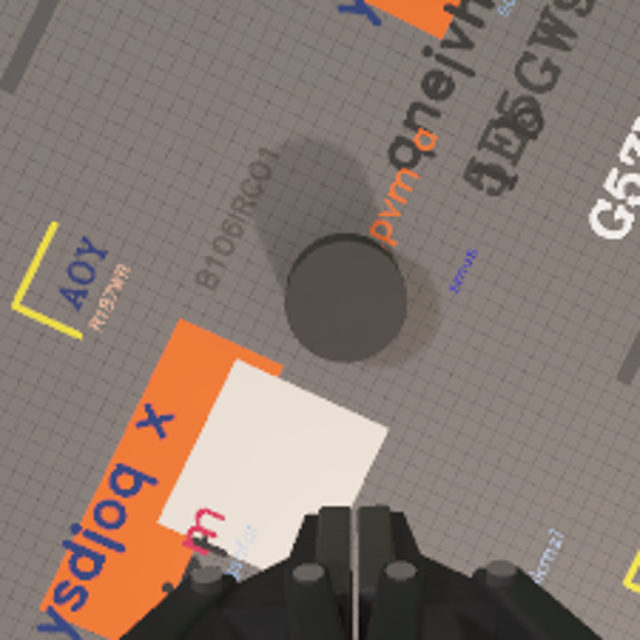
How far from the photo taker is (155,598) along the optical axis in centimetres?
46.8

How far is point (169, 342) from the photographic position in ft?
1.430

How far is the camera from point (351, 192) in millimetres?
417

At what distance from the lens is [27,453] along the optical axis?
1.474 feet

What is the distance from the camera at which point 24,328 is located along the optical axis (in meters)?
0.434
